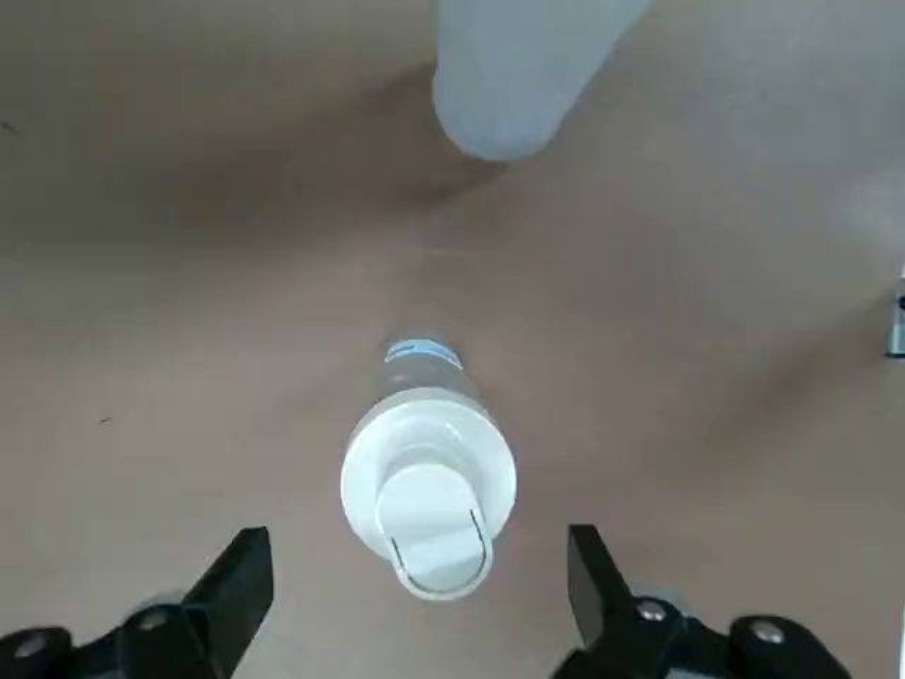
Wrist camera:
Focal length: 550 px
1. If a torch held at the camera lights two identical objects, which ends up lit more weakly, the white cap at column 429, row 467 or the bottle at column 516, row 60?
the bottle
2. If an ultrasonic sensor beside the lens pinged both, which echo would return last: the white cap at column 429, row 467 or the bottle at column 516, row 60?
the bottle
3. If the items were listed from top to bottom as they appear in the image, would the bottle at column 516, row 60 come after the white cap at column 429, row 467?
no
